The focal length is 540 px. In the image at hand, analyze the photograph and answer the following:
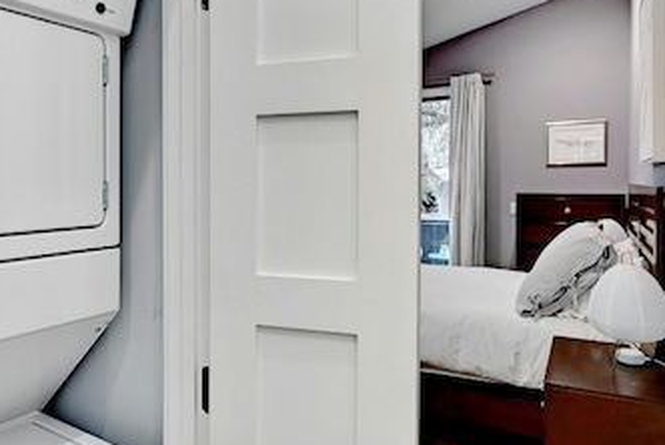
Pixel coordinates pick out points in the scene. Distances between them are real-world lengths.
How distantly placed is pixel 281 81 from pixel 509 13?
500 centimetres

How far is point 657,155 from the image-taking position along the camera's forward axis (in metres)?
2.65

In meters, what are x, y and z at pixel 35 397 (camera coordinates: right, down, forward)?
(-0.67, 0.39, 1.18)

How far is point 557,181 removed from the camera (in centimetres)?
531

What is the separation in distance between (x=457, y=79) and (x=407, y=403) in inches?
197

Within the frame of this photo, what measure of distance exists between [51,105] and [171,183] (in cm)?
27

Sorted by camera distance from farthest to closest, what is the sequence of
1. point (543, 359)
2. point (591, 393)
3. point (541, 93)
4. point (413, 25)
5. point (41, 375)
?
point (541, 93) > point (543, 359) > point (591, 393) > point (41, 375) > point (413, 25)

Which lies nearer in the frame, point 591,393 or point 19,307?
point 19,307

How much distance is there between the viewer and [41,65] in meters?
0.92

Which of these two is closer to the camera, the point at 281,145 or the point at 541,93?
the point at 281,145

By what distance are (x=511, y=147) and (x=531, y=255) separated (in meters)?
1.06

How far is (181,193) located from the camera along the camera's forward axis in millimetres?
1087

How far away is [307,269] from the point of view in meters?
0.98

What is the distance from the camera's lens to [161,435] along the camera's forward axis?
1.16 meters

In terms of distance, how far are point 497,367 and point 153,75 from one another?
2166 millimetres

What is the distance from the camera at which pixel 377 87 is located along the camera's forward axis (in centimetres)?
90

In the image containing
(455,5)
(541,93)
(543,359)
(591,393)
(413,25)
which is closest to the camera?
(413,25)

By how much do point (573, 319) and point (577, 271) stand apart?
234mm

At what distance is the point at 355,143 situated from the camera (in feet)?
3.07

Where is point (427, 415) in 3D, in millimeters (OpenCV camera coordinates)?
(466, 973, 2901)

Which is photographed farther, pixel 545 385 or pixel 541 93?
pixel 541 93

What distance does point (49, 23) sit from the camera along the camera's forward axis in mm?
927

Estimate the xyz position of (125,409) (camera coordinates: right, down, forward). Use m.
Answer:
(-0.47, 0.41, 1.21)
